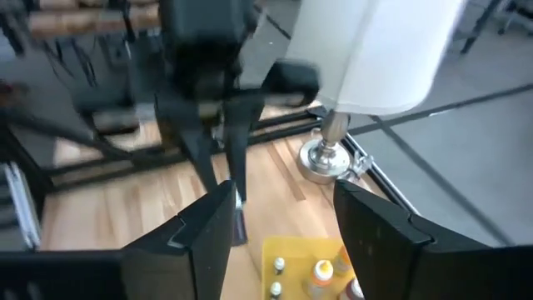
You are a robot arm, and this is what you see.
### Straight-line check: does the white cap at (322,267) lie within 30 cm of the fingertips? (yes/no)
no

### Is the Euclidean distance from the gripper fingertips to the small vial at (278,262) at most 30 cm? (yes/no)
no

